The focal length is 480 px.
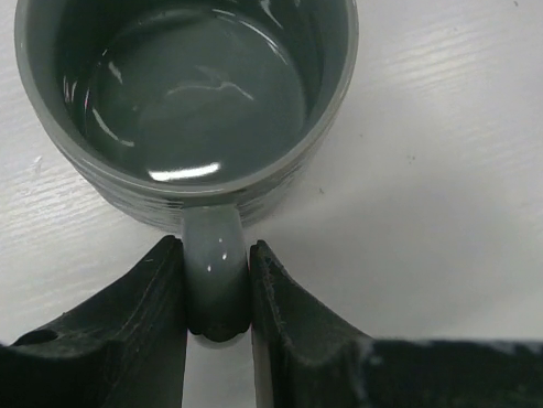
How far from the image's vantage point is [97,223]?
0.200 meters

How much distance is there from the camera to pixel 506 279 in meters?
0.225

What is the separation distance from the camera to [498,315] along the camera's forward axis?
223 mm

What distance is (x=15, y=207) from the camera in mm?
195

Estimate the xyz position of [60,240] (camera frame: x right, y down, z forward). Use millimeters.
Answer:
(-90, 16, 197)

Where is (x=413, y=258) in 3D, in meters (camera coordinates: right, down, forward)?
(0.063, 0.024, 0.219)

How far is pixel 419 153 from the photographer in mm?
220

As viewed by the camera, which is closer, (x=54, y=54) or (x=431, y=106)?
(x=54, y=54)

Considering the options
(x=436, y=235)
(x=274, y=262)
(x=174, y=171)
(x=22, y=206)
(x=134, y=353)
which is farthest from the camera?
(x=436, y=235)

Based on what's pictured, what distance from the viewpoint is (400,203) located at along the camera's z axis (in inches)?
8.60

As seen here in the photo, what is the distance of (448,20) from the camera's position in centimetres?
22.4

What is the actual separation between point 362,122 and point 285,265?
7.2cm

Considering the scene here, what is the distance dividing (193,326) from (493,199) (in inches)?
6.34

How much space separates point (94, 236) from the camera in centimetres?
19.9

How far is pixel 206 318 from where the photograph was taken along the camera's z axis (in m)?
0.122

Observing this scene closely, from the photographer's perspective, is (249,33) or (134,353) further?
(249,33)

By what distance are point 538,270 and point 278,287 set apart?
173mm

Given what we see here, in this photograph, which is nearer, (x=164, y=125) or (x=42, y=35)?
(x=42, y=35)

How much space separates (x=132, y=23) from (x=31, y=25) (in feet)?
0.170

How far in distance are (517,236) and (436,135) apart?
59 millimetres

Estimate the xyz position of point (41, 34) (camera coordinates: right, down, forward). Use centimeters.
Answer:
(-6.6, -4.8, 13.0)

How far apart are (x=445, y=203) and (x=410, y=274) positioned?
0.117ft

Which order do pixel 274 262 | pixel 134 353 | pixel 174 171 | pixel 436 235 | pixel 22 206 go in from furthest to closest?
pixel 436 235, pixel 22 206, pixel 174 171, pixel 274 262, pixel 134 353
